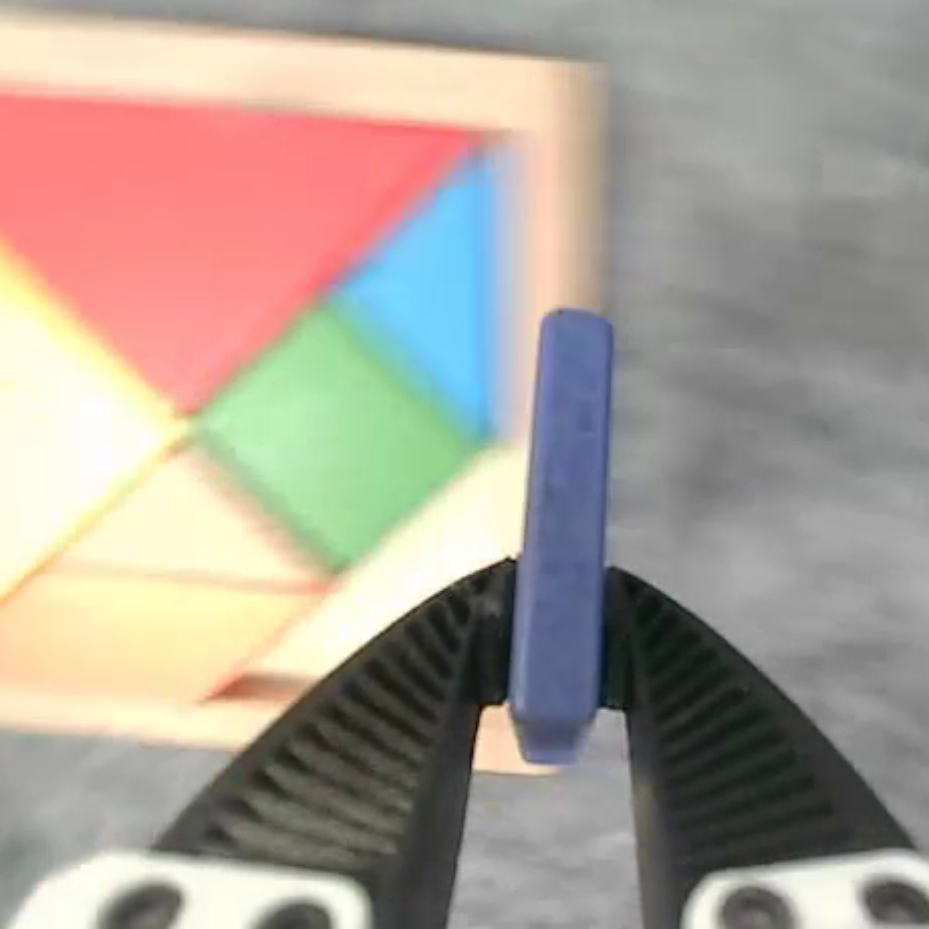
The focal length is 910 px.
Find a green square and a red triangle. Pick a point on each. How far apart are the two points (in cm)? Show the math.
Green square: at (325, 430), depth: about 14.7 cm
Red triangle: at (186, 224), depth: about 13.8 cm
Offset across the image: about 3.6 cm
Depth offset = 14.7 - 13.8 = 0.9 cm
Straight-line distance = sqrt(offset across the image^2 + depth offset^2) = sqrt(3.6^2 + 0.9^2) = 3.7 cm
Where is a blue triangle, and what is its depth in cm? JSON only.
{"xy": [416, 299], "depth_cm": 14.1}
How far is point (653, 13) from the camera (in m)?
0.137
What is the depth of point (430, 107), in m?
0.133
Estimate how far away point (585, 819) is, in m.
0.185
